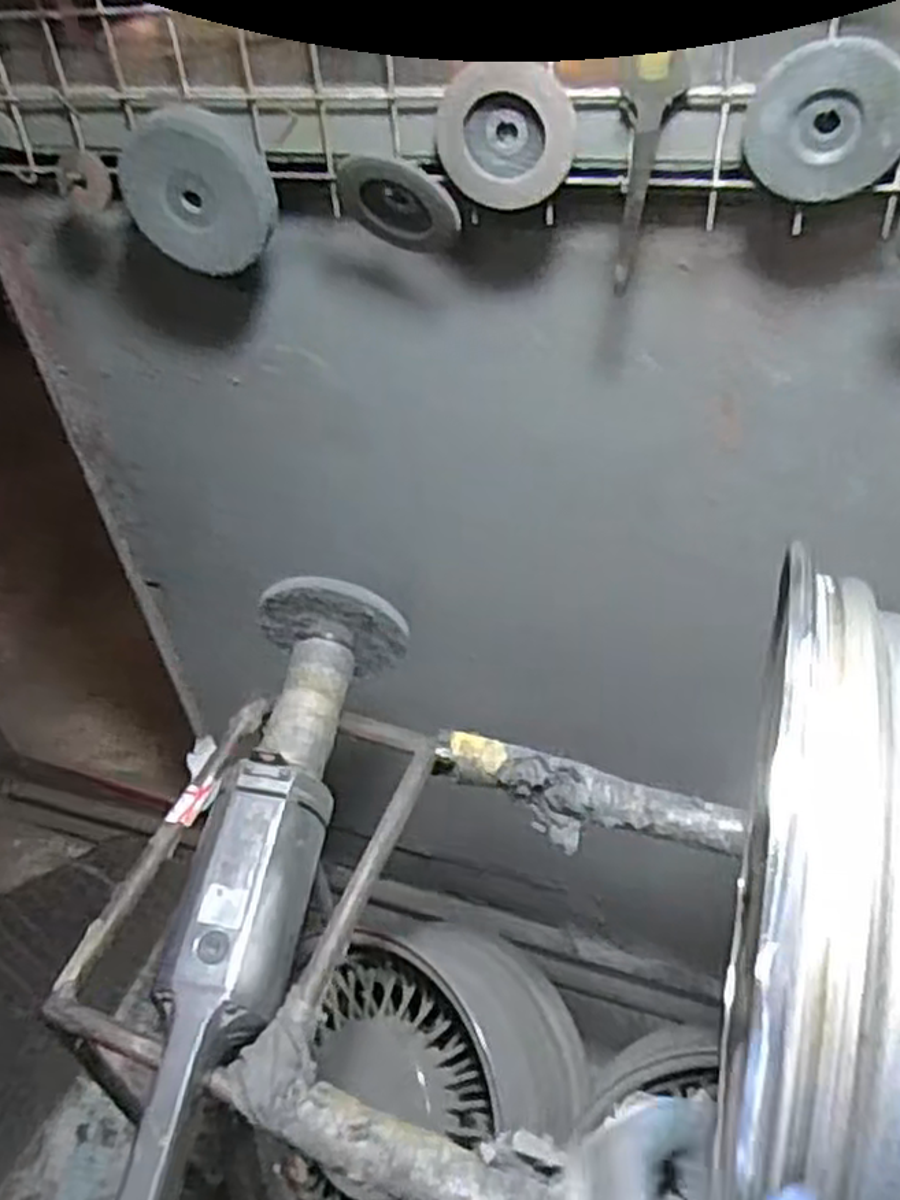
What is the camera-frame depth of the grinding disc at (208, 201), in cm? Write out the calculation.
Edge pixels: (197, 107), (198, 273)
Actual size parallel to the image plane ≈ 12.9 cm
Size in the image = √((198 − 197)² + (273 − 107)²) = 166 px
Focal length ≈ 940 px
Depth = focal length × actual size ÷ size in the image = 940 × 12.9 ÷ 166 = 73.0 cm
